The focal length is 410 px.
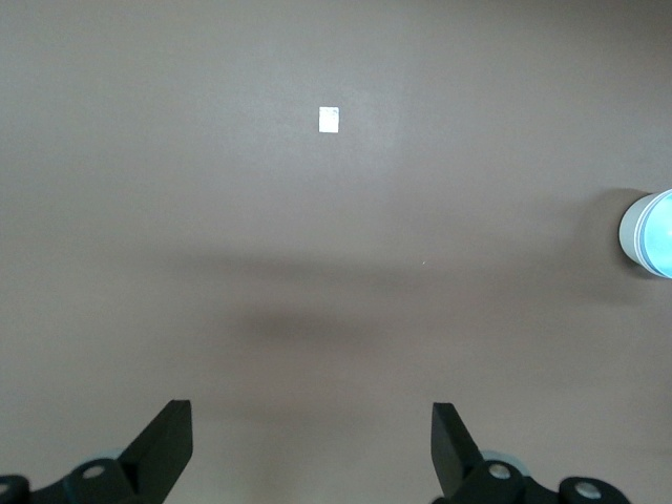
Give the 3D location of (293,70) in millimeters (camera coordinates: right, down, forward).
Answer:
(-57, -230, 501)

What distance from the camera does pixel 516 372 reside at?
1.952 ft

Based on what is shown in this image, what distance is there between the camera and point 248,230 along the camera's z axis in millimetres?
538

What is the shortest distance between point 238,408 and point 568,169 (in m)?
0.568

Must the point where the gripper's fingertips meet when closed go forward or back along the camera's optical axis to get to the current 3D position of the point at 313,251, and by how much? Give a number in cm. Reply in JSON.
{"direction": "forward", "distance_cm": 38.4}

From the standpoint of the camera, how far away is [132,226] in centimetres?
53.0

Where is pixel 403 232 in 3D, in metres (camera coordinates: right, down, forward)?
(0.087, -0.032, 0.549)

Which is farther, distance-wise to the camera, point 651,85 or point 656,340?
point 656,340

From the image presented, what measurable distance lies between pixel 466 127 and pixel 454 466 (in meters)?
0.481

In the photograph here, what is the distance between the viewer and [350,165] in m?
0.526

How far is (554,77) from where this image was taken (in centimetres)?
51.5

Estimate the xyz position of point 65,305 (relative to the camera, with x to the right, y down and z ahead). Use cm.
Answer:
(-37.1, 6.6, 54.8)

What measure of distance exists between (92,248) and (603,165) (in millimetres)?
693

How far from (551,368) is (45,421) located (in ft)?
2.430

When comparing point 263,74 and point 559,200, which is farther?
point 559,200

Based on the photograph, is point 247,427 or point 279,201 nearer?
point 279,201

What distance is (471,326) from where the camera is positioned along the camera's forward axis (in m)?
0.581

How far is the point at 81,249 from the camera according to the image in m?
0.533

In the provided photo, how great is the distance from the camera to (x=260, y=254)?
54.5 cm

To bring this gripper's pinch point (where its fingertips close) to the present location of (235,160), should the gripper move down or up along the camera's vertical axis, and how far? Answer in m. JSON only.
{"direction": "up", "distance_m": 0.185}

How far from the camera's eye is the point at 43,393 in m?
0.572

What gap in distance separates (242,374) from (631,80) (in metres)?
0.652

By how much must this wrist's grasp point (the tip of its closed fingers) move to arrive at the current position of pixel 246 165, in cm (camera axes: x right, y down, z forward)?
(-10.9, -17.9, 35.5)

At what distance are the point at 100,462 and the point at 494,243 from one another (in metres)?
0.534

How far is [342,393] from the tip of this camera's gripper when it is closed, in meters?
0.445
